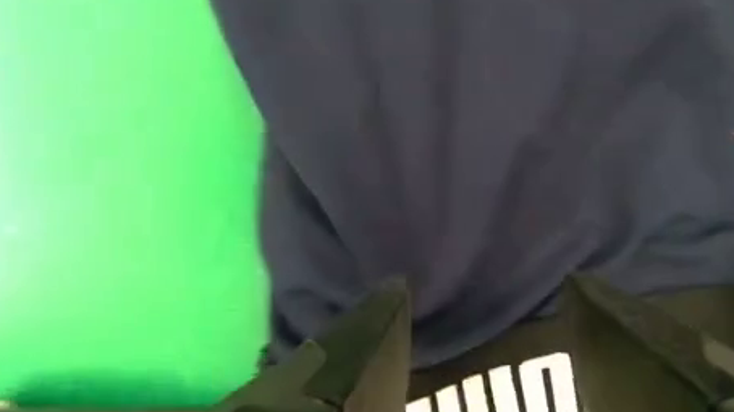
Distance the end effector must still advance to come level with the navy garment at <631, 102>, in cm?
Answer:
4.8
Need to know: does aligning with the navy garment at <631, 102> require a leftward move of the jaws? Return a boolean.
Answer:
false
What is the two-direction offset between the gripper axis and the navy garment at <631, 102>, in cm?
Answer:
4.3 right, 3.5 up
